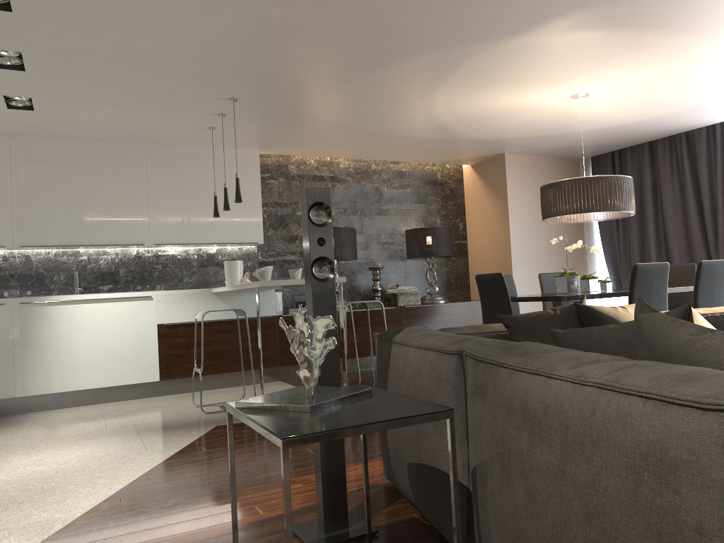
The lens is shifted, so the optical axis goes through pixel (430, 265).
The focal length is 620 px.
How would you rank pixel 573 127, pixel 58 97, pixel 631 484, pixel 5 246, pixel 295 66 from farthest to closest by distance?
pixel 573 127 > pixel 5 246 > pixel 58 97 > pixel 295 66 > pixel 631 484

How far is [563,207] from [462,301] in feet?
9.30

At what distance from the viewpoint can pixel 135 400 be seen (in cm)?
574

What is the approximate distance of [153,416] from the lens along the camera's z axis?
485 centimetres

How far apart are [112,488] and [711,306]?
4.20m

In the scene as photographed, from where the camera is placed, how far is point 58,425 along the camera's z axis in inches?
186

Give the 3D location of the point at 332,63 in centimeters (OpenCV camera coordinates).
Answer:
(-69, -143, 439)

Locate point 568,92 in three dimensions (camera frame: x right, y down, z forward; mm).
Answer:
(1195, -1500, 5392)

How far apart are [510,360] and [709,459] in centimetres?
74

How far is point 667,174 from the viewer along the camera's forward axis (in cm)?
762

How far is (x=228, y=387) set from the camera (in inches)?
245

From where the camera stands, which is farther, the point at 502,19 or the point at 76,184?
the point at 76,184

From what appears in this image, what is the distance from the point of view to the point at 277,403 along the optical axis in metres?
1.73

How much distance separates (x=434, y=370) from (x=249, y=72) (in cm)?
322

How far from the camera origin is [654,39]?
4.29m

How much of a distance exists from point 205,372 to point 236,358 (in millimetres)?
318

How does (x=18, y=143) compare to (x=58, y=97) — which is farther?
(x=18, y=143)

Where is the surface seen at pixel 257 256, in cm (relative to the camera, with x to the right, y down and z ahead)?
(-197, -10, 710)

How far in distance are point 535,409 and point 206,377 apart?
17.5 ft

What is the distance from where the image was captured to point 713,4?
12.4 ft

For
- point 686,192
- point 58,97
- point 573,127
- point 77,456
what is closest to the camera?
point 77,456

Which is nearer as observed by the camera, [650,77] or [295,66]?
[295,66]

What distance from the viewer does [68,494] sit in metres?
2.94
